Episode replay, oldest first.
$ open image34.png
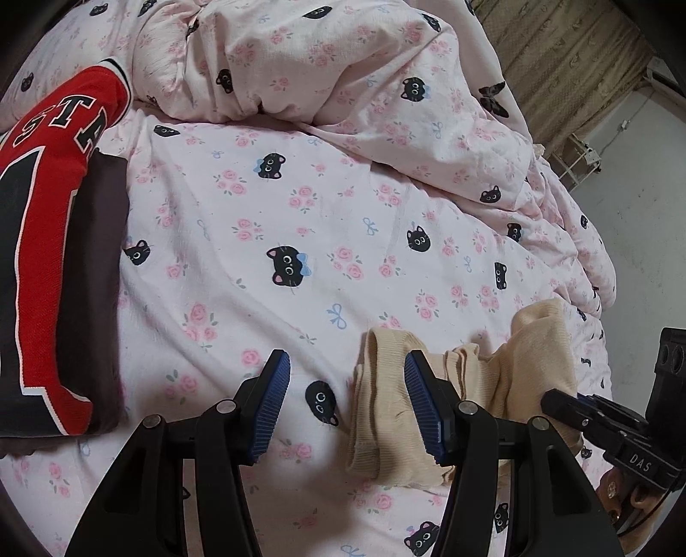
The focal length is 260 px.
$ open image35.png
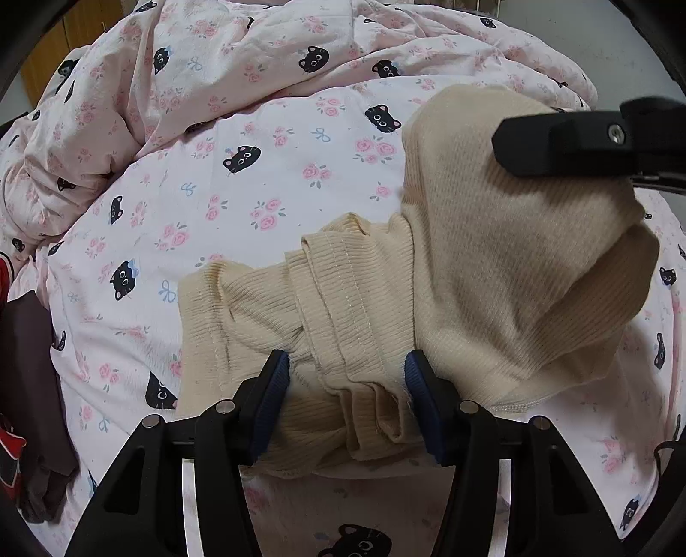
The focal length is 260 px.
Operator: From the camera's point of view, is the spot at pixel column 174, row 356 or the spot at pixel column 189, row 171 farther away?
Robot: The spot at pixel column 189, row 171 is further away.
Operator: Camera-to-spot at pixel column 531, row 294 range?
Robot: Approximately 0.062 m.
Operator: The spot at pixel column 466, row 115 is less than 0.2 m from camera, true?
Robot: Yes.
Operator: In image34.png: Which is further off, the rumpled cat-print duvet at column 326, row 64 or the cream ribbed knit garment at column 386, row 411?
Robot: It's the rumpled cat-print duvet.
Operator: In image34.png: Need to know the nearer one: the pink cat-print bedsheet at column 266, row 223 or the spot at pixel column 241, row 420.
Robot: Looks like the spot at pixel column 241, row 420.
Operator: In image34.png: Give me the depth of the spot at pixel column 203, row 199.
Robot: Approximately 0.195 m.
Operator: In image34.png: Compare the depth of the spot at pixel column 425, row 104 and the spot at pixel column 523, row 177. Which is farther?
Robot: It would be the spot at pixel column 523, row 177.
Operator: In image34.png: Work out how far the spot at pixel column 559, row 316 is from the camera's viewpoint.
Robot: I'd say 0.152 m.
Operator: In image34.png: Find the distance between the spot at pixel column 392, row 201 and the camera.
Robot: Its depth is about 0.261 m.
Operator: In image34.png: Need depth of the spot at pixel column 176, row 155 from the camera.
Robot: It's roughly 0.194 m from the lens.
